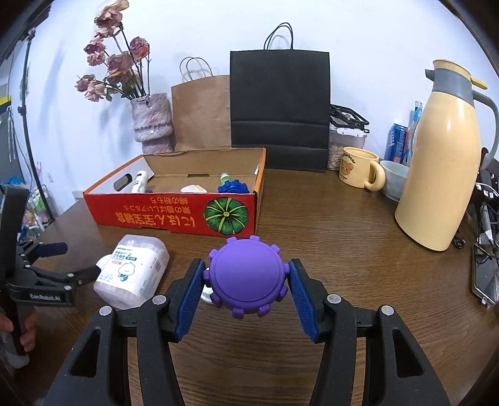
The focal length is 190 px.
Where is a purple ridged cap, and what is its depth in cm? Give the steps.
Pixel: (246, 274)
Edge pixels: (204, 279), (288, 274)
Span in the image = √((288 - 204)² + (279 - 274)²) = 84 px
Real span ≈ 5.0 cm
Depth = focal length × real span / span in the image = 190 × 5.0 / 84 = 11.3 cm
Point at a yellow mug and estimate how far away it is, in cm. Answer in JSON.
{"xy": [361, 169], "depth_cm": 36.7}
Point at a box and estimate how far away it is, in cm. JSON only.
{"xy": [212, 213], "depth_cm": 24.2}
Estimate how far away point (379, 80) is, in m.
0.38
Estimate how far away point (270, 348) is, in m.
0.14
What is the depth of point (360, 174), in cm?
37.3
